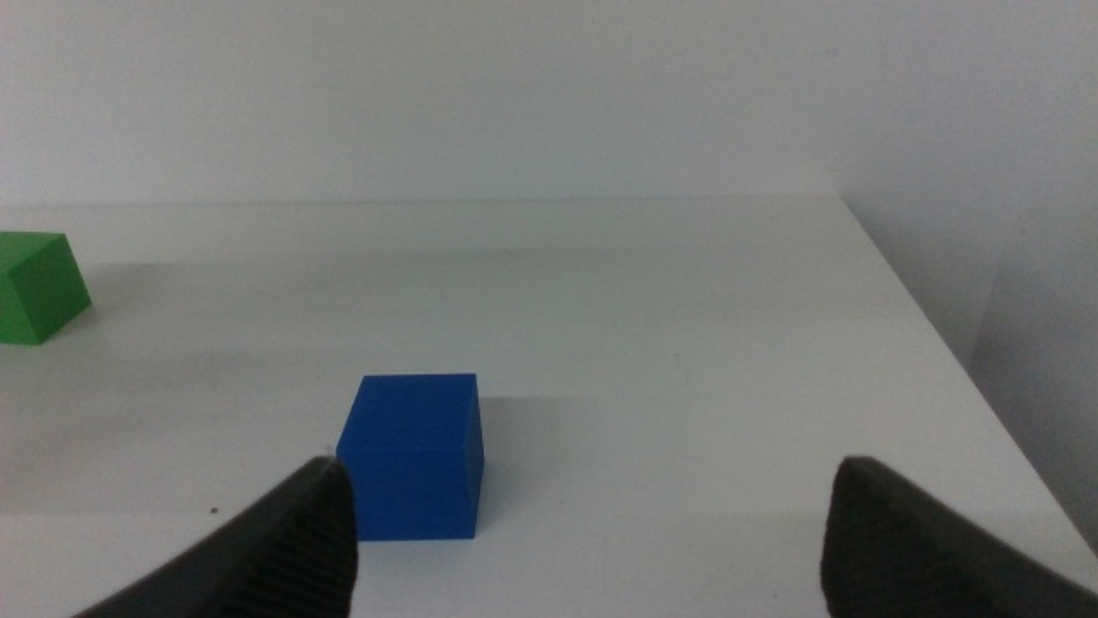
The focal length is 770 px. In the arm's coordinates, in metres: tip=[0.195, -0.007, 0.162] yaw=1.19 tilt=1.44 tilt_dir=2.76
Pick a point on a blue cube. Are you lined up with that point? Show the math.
Blue cube: at (416, 455)
Where the gripper would land if it went straight down: below the image
Error right in the image ~ -0.059 m
Error up in the image ~ 0.141 m
Image right, in the arm's axes = (cos(yaw), sin(yaw)) = (cos(1.19), sin(1.19)) = (0.372, 0.928)
Image up, in the arm's axes = (-sin(yaw), cos(yaw)) = (-0.928, 0.372)
Move = error right * image right + error up * image up = -0.059 * (0.372, 0.928) + 0.141 * (-0.928, 0.372) = (-0.153, -0.002) m
New position = tip + move = (0.195, -0.007) + (-0.153, -0.002) = (0.042, -0.009) m
Distance to move = sqrt((-0.153)**2 + (-0.002)**2) = 0.153 m
Lined up (within 0.02 m)? 0.153 >= 0.02, so no
